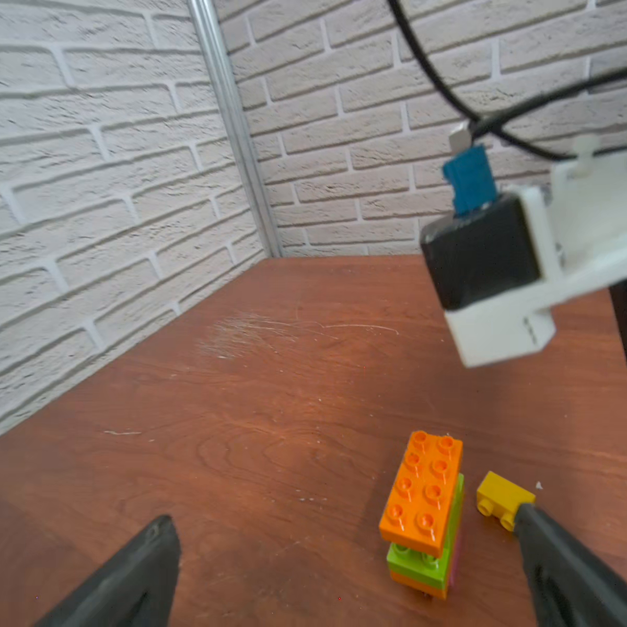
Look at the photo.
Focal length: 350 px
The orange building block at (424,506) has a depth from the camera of 18.6 cm.
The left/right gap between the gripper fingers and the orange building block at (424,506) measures 3.8 cm to the right.
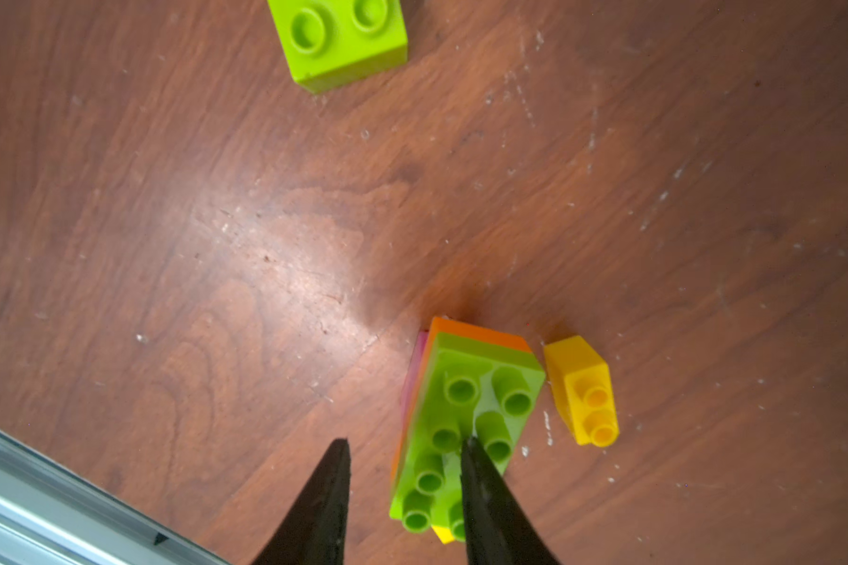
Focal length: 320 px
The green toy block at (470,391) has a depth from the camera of 9.2 cm.
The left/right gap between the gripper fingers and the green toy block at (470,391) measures 1.7 cm to the right.
